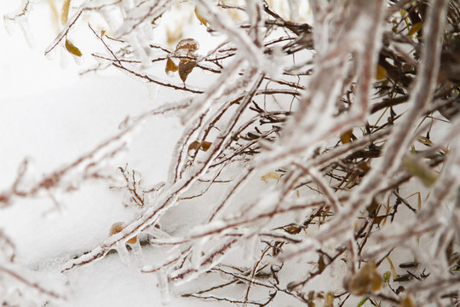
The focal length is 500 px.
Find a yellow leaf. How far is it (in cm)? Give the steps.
Pixel: (419, 170)
Opposite edges: (403, 157), (434, 182)
Size in the image = √((434 - 403)² + (182 - 157)²) = 40 px
Actual size ≈ 2.6 cm
Depth = focal length × actual size / size in the image = 500 × 2.6 / 40 = 32.5 cm
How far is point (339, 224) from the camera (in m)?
0.33
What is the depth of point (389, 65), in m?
0.46
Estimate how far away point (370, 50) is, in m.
0.29
